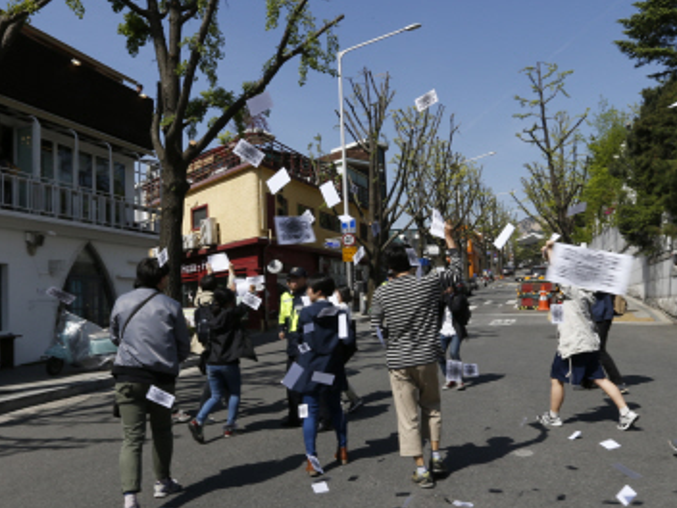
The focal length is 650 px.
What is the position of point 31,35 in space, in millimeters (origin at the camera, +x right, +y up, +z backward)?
(-8213, 5843, -17488)

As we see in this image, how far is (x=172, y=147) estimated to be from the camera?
13.0 m

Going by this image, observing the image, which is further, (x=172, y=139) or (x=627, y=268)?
(x=172, y=139)

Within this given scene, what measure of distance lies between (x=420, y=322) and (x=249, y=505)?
70.8 inches

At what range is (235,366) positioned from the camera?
7070 millimetres

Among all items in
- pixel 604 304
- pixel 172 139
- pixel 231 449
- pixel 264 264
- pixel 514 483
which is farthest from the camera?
pixel 264 264

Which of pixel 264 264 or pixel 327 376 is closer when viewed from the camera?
pixel 327 376

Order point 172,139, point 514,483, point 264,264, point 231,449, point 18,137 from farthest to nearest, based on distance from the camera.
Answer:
point 264,264
point 18,137
point 172,139
point 231,449
point 514,483

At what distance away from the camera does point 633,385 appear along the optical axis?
28.0 feet

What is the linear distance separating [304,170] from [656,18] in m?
18.1

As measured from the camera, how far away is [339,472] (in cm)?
535

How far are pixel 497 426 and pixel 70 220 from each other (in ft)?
47.5

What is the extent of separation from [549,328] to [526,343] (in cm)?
408

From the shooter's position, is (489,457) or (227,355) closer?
(489,457)

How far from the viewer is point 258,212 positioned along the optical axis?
1149 inches

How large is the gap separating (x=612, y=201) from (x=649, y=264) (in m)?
9.68

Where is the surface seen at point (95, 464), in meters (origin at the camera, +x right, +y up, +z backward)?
(-2.25, -1.95, -6.06)

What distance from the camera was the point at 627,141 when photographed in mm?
25613

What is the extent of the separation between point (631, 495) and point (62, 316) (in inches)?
509

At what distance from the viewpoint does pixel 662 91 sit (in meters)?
24.6

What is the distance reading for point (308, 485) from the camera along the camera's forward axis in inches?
197

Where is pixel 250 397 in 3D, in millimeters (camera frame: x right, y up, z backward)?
(-1279, -2099, -9552)

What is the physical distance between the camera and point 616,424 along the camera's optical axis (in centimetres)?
648
